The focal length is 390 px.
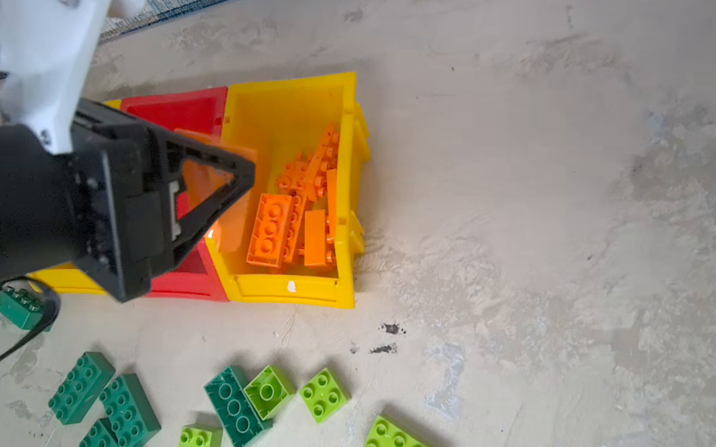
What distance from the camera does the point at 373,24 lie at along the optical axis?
0.446 m

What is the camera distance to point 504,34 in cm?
40.6

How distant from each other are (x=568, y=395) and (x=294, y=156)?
0.319 metres

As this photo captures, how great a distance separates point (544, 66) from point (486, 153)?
9.6 cm

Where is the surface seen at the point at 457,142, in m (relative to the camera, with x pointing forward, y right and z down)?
(0.381, 0.093, -0.069)

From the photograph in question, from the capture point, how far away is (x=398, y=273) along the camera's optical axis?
354 millimetres

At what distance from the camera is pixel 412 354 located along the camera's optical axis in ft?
1.080

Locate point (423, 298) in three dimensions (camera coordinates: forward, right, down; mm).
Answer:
(342, 57, 64)

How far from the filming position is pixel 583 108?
36.5 cm

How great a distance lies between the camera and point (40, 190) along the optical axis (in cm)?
14.1

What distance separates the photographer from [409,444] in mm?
291

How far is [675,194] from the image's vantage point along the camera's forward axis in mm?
327

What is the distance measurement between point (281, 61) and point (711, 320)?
1.496ft

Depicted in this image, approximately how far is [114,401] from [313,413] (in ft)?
0.682

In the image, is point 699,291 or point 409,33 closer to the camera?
point 699,291

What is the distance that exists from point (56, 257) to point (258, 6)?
0.432m

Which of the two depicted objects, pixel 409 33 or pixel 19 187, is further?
pixel 409 33

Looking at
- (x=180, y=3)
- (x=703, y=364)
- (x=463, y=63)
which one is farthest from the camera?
(x=180, y=3)

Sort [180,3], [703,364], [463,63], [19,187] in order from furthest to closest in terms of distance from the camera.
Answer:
[180,3] → [463,63] → [703,364] → [19,187]

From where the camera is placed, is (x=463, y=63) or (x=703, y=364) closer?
(x=703, y=364)

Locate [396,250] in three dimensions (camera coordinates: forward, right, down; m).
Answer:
(0.361, 0.035, 0.025)

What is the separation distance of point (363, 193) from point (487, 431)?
0.731 ft

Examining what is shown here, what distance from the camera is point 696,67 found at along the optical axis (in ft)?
1.166
